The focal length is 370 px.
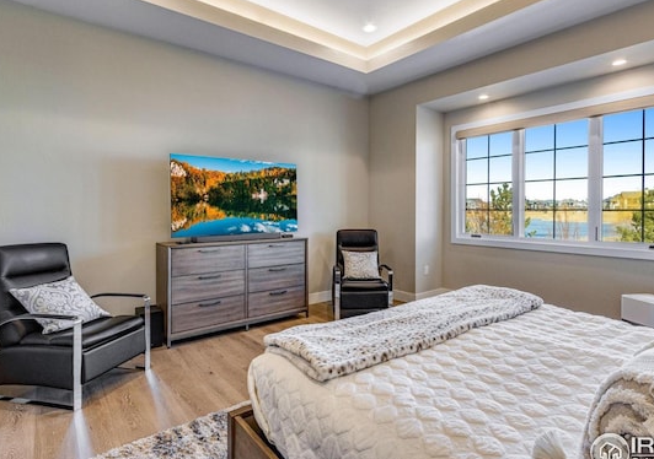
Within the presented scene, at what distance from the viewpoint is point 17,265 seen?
2.73 metres

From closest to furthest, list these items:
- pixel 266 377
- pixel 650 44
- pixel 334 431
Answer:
1. pixel 334 431
2. pixel 266 377
3. pixel 650 44

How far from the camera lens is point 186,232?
3.71 m

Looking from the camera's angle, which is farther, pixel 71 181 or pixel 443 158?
pixel 443 158

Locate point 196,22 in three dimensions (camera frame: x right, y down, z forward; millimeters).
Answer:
(-1152, -1837, 3368)

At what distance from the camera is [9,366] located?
241 cm

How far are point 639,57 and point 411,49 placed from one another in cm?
207

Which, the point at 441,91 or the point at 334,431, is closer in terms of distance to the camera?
the point at 334,431

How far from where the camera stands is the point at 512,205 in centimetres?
441

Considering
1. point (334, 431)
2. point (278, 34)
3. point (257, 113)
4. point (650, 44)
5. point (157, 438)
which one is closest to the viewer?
point (334, 431)

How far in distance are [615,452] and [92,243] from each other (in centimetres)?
387

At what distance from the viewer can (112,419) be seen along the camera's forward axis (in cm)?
225

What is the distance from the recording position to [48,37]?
3257mm

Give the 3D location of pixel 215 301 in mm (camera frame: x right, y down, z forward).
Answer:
(-1070, 699, 3642)

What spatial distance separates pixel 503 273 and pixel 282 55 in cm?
358

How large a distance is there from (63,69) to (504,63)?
416 cm

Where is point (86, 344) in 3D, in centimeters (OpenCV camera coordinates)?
(-151, 73, 242)

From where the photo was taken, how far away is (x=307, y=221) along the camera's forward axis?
4.86 metres

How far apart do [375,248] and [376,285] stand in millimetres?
710

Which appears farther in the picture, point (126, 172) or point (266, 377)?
point (126, 172)

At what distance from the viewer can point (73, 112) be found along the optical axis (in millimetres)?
3373

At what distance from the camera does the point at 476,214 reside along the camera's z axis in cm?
482

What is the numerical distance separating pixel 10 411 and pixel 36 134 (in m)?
2.14
